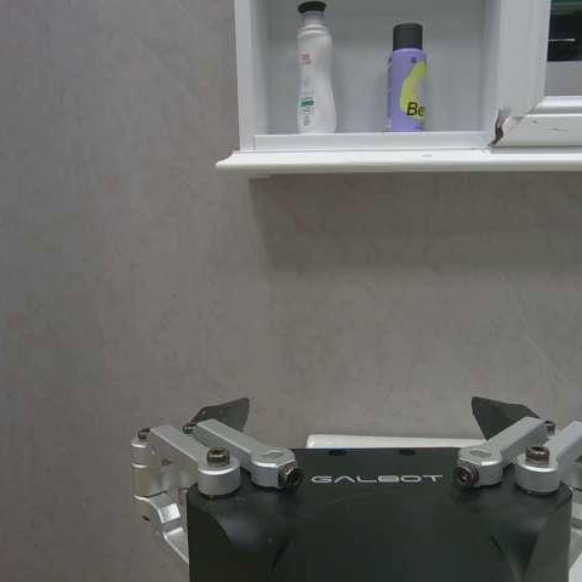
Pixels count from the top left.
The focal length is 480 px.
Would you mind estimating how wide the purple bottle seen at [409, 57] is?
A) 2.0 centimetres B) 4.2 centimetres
B
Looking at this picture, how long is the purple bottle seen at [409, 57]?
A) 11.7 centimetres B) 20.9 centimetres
A
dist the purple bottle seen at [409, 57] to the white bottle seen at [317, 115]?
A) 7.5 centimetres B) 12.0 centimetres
B
